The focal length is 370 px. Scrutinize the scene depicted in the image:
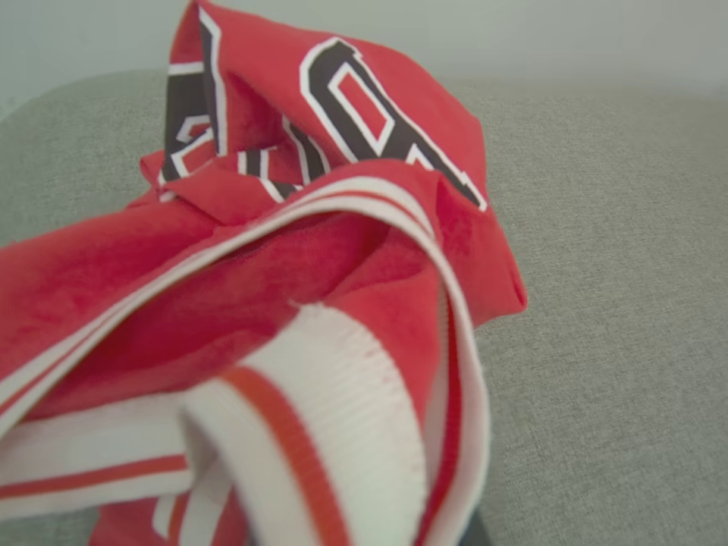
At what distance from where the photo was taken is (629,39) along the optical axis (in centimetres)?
37.1

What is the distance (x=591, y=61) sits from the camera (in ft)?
1.275

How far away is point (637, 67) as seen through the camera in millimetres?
401

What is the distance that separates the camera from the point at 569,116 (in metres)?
0.282

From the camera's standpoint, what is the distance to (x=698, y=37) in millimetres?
372

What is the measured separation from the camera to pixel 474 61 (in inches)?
15.13

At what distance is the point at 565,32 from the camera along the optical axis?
14.26 inches

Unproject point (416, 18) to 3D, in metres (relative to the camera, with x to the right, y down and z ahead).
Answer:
(0.047, -0.229, 0.343)

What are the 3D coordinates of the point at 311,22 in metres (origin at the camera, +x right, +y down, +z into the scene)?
(-0.046, -0.218, 0.335)

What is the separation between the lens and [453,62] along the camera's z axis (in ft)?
1.262

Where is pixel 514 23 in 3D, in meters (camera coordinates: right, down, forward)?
(0.141, -0.235, 0.353)

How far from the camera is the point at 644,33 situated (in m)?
0.366
